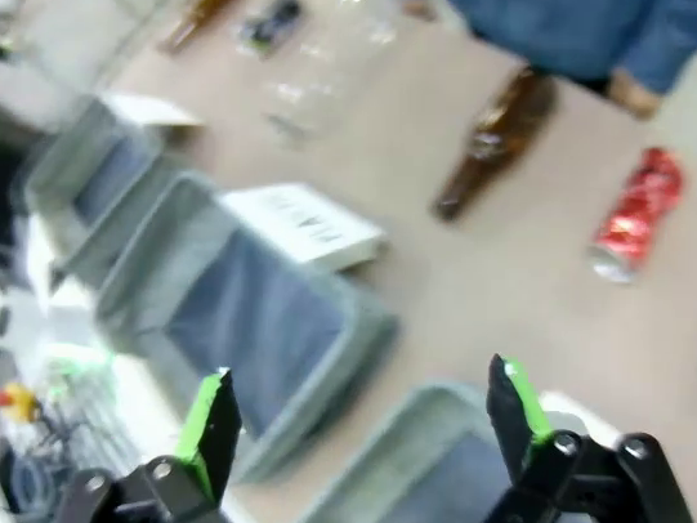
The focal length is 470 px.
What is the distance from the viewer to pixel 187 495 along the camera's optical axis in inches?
3.42

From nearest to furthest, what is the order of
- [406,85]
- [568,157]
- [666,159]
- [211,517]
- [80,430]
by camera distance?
[211,517]
[666,159]
[568,157]
[406,85]
[80,430]

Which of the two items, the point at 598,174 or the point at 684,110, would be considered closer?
the point at 598,174

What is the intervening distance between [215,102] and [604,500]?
0.702 m

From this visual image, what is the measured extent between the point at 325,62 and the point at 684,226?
49.6 centimetres

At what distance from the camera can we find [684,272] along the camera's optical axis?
1.192 feet

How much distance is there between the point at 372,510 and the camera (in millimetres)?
389

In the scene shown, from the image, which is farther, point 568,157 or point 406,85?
point 406,85

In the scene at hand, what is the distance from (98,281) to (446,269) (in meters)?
0.416

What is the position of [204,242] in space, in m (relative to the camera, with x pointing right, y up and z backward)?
(-0.176, 0.023, -0.553)

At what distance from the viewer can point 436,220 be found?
0.477m

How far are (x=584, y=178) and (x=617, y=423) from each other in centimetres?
24.3

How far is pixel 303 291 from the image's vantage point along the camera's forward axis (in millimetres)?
483

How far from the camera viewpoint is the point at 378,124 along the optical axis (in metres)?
0.545

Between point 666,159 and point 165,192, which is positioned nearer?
point 666,159

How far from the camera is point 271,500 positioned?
16.96 inches

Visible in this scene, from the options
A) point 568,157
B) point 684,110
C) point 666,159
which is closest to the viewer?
point 666,159

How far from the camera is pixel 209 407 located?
12.1cm

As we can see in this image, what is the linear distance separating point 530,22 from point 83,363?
2.916 feet

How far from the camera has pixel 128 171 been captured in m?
0.657

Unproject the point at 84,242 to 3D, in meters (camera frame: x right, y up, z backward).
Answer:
(-0.320, 0.023, -0.505)

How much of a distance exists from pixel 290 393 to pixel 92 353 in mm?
495

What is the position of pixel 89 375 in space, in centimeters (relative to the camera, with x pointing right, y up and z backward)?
(-47.0, -20.5, -74.2)
